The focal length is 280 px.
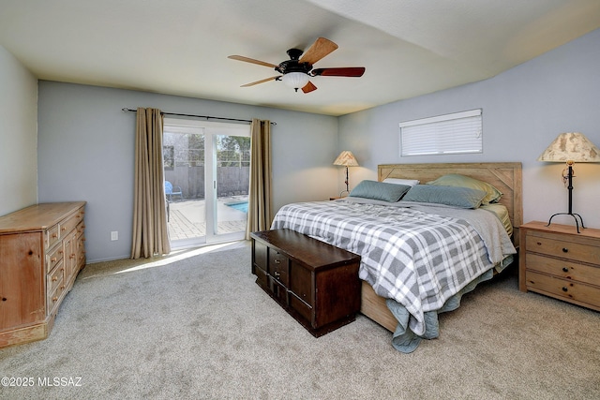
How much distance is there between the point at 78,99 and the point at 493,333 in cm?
507

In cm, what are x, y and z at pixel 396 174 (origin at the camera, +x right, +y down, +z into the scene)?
(161, -42, 462)

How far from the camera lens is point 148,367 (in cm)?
173

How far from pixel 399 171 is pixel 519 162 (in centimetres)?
162

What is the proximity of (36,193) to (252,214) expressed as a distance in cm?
280

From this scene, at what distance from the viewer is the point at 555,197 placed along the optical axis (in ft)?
9.70

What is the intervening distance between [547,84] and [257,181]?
3.95 m

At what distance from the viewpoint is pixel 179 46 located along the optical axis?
258 cm

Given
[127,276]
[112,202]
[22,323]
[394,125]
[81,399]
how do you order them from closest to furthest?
[81,399], [22,323], [127,276], [112,202], [394,125]

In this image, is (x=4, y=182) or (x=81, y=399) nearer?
(x=81, y=399)

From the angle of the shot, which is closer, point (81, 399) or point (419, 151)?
point (81, 399)

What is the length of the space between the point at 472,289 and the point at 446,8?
2.33m

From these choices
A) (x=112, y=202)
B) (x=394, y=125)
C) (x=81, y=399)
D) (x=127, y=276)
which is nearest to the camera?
(x=81, y=399)

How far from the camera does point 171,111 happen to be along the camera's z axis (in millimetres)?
4117

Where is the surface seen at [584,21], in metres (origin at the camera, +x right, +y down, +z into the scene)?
(2.48, -1.56, 2.41)

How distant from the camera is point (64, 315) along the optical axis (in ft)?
7.69

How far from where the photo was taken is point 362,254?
2230mm

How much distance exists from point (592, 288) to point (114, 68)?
5061 millimetres

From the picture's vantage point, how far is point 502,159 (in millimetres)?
3387

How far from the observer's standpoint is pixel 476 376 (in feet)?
5.34

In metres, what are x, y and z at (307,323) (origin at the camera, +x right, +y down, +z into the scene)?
(0.05, 0.96, 2.16)

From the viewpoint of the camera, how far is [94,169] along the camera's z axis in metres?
3.68

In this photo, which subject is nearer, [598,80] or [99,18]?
[99,18]
